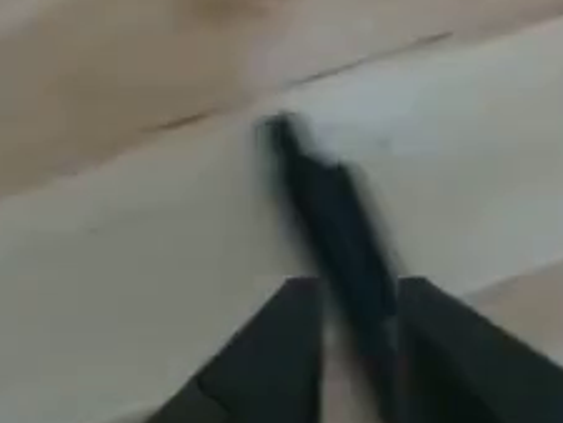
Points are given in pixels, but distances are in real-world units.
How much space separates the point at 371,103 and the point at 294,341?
65 millimetres

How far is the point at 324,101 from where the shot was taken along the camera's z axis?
13.8cm

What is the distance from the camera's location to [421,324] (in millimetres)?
91

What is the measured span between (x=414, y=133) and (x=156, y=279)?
51 millimetres

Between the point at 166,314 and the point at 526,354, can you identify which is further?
the point at 166,314

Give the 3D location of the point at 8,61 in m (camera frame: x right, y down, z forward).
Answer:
(-0.044, -0.024, 0.130)

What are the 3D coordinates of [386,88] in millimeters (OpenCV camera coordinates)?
(18, -21, 139)

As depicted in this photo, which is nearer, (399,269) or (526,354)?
(526,354)

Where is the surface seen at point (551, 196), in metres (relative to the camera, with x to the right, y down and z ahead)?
(0.049, -0.003, 0.148)

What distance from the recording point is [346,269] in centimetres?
14.2

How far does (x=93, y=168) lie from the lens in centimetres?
13.5

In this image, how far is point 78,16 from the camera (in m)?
0.130

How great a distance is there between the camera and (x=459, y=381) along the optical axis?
0.255 feet

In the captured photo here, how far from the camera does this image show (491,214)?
0.481ft

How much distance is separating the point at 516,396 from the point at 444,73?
0.080 m

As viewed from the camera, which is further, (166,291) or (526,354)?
(166,291)

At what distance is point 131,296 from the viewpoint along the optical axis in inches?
5.52

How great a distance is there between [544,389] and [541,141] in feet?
0.264

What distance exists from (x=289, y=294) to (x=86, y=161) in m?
0.051

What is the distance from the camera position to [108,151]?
135 millimetres

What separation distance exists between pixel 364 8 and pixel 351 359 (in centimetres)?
6.2
